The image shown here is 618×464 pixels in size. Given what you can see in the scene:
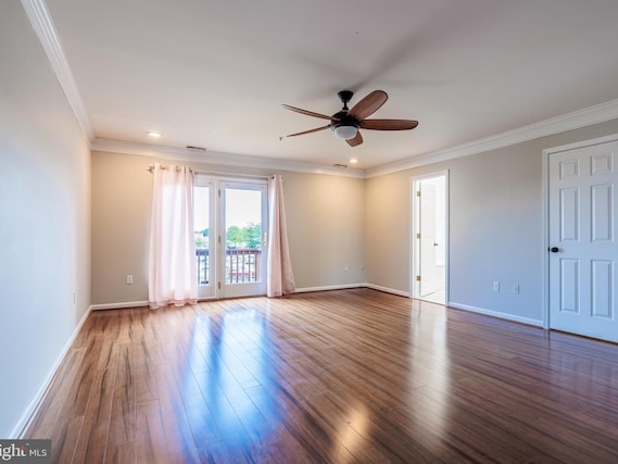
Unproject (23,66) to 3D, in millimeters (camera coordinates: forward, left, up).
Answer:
(1938, 1679, 973)

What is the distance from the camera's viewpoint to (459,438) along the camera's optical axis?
68.0 inches

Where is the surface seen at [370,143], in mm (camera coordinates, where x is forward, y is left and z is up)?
(4741, -951, 1338)

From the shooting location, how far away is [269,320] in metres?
4.27

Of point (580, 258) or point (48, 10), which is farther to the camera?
point (580, 258)

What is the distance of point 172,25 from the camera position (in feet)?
7.06

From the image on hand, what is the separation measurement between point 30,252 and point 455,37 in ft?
10.4

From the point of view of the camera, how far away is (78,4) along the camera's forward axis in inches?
78.5

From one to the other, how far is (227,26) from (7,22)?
3.75 feet

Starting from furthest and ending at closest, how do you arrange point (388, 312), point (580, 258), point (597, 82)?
point (388, 312) > point (580, 258) > point (597, 82)

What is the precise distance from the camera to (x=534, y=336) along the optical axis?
11.4 feet

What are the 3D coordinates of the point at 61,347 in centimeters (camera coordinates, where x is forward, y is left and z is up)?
(292, 221, -103)

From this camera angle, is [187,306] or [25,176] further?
[187,306]

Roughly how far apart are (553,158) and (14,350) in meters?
5.23

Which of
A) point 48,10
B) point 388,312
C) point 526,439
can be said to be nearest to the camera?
point 526,439

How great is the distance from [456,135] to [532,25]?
2.31 metres

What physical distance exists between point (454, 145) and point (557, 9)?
9.68 ft

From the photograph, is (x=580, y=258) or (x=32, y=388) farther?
(x=580, y=258)

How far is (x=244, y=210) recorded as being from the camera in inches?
228

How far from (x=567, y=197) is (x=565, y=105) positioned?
3.43ft

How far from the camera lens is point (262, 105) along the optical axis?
343cm

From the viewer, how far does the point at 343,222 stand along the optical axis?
6620 millimetres

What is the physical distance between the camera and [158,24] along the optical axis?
2.15 meters
